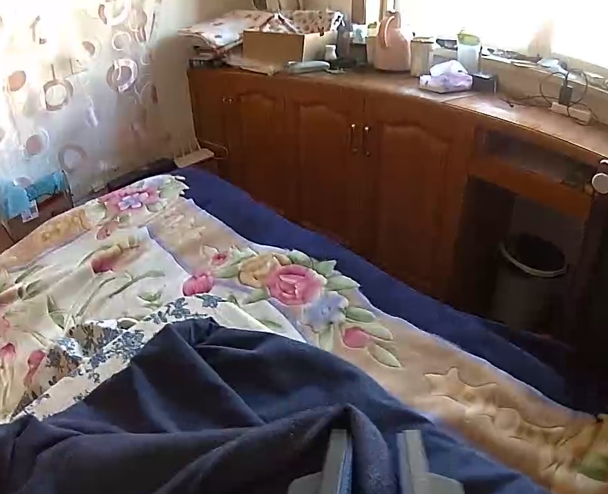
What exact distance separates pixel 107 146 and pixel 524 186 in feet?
5.618

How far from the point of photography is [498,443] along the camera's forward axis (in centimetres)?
50.5

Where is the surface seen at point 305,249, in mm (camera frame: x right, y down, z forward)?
(4, 4, 942)

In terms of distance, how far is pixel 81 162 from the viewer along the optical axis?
1.751 m

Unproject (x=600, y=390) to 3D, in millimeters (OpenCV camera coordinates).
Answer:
(489, 220, 552)

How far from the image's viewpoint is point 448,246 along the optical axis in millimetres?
1254

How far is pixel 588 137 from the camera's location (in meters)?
0.912

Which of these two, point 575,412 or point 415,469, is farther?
point 575,412

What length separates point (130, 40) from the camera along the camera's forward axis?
5.518 ft

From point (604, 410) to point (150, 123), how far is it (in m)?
2.046

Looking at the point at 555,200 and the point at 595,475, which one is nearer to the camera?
the point at 595,475

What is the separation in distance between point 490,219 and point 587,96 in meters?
0.530

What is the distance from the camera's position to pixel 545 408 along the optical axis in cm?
54.3

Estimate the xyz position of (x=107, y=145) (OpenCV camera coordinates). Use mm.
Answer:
(-916, -506, 1806)

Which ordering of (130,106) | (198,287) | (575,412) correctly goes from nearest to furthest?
(575,412)
(198,287)
(130,106)

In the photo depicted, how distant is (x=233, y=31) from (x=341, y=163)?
855 millimetres

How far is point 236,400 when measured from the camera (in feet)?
0.814

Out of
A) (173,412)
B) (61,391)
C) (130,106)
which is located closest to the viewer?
(173,412)

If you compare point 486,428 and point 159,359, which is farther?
point 486,428

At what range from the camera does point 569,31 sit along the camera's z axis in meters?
1.117

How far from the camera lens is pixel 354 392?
277mm

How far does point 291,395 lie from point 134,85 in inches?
75.50

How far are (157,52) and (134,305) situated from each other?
4.871ft
